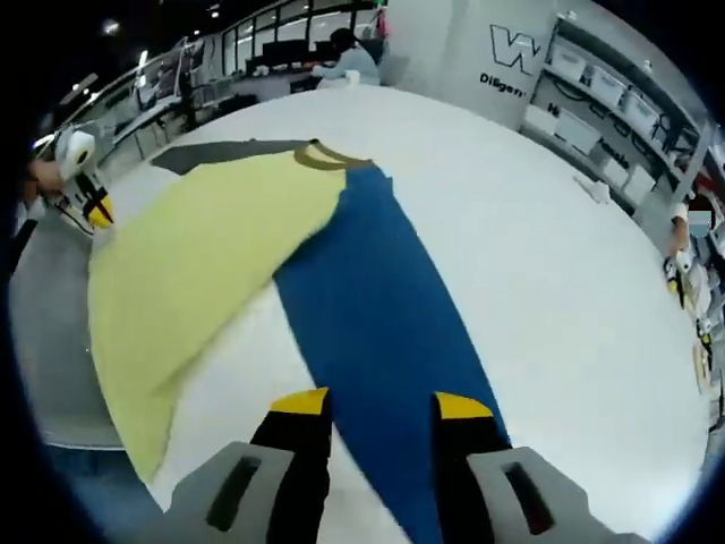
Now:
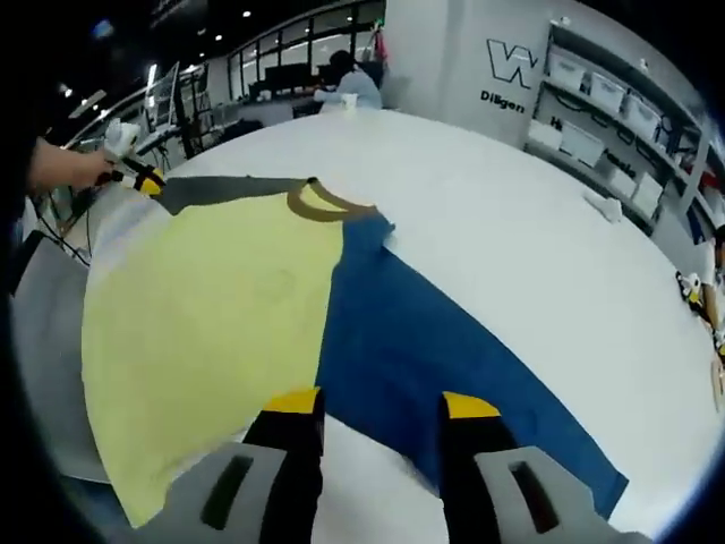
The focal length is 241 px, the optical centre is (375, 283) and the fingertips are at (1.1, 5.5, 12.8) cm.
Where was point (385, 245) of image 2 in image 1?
[385, 194]
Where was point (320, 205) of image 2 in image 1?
[323, 158]
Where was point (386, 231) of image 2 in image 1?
[383, 182]
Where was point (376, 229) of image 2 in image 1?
[374, 179]
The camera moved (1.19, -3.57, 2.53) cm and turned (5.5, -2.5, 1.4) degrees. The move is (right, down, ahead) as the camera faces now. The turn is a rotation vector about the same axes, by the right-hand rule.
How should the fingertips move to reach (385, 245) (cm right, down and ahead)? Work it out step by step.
Same point in image 1: (385, 194)
Lens distortion: too large to triangulate
Depth ≈ 24.4 cm
Right of the camera = (x − centre x) × depth / focal length = (385 − 375) × 24.4 / 241 = 1.0 cm
Down from the camera = (y − centre y) × depth / focal length = (245 − 283) × 24.4 / 241 = -3.8 cm
From the fingertips = (right, down, depth) − fingertips = (1.0, -3.8, 24.4) − (1.1, 5.5, 12.8) = (-0.1, -9.3, 11.6) cm
Between the fingers? no
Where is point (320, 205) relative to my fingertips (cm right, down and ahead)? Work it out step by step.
Same point in image 1: (323, 158)
Lens distortion: too large to triangulate
Depth ≈ 28.2 cm
Right of the camera ≈ -6.9 cm
Down from the camera ≈ -9.7 cm
From the fingertips = (right, down, depth) − fingertips = (-6.9, -9.7, 28.2) − (1.1, 5.5, 12.8) = (-8.0, -15.2, 15.4) cm
Between the fingers? no
